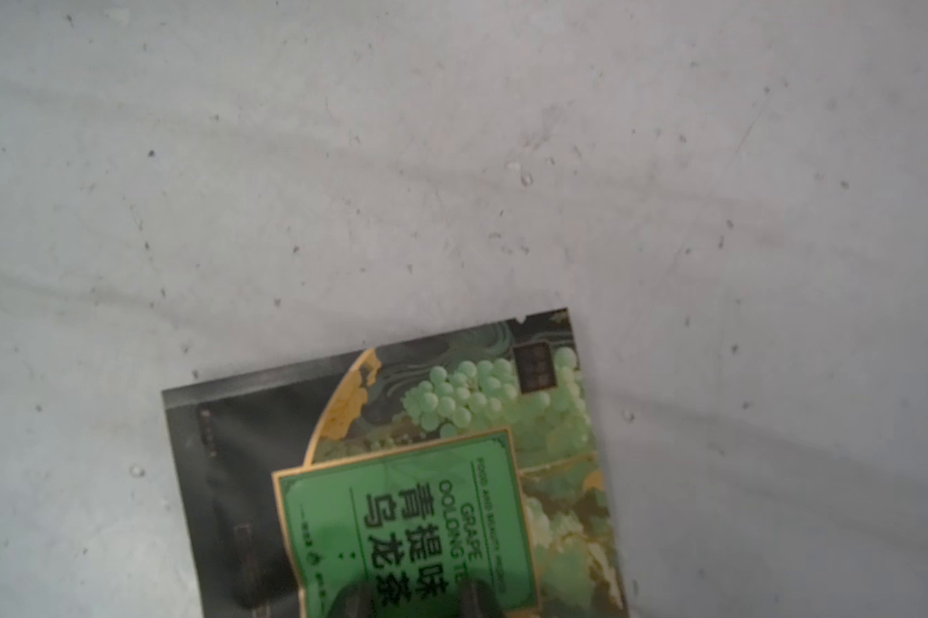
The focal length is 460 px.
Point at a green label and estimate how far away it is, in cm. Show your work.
Pixel: (412, 521)
Edges: (294, 562), (523, 517)
Span in pixels = sqrt((523 - 294)^2 + (562 - 517)^2) = 233 px
Physical span: about 4.9 cm
Depth = focal length * physical span / span in pixels = 460 * 4.9 / 233 = 9.7 cm
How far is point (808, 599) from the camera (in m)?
0.096
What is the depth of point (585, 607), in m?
0.095
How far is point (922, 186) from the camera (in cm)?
11.9
